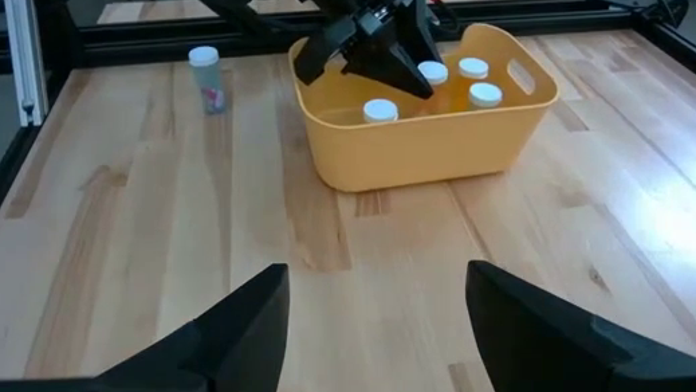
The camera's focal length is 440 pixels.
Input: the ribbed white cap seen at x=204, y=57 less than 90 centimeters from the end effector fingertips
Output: yes
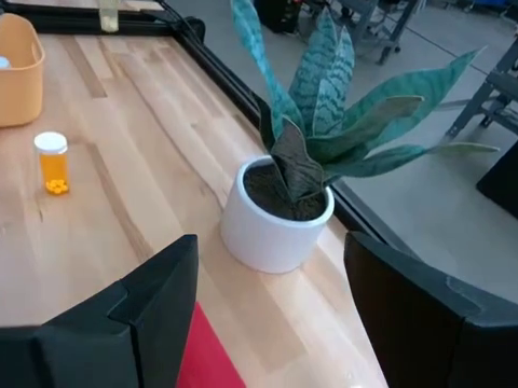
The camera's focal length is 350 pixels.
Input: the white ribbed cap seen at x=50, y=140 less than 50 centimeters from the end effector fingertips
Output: yes
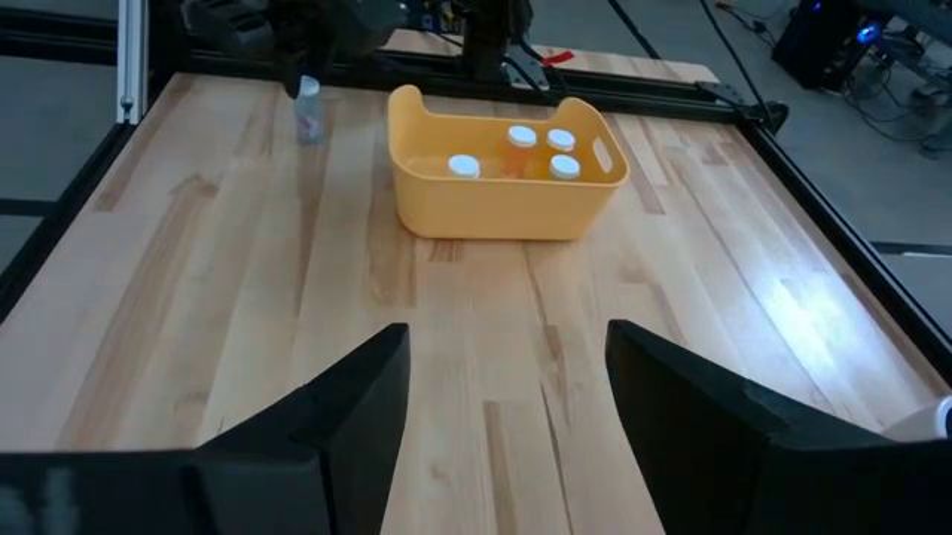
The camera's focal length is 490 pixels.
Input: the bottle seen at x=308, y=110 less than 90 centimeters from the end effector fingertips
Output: yes
